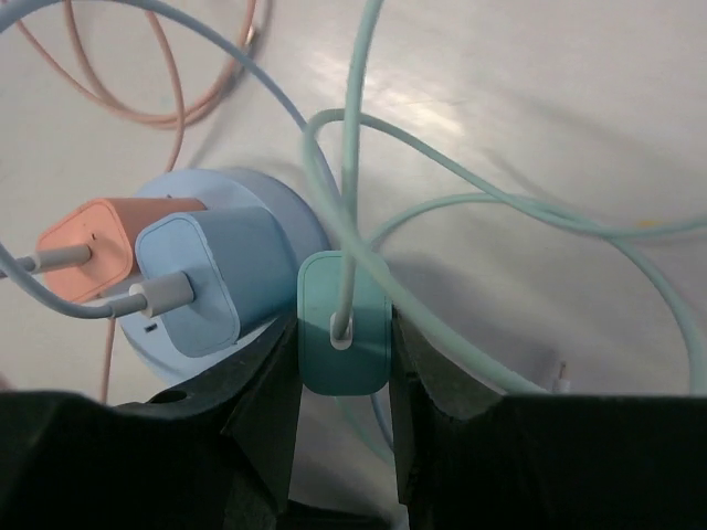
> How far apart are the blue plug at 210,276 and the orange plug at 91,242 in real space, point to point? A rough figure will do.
around 5 cm
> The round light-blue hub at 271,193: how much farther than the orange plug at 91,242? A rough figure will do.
around 3 cm
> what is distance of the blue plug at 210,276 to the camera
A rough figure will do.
around 14 cm
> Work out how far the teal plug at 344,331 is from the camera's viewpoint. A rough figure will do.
around 12 cm
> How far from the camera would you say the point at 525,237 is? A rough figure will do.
around 16 cm
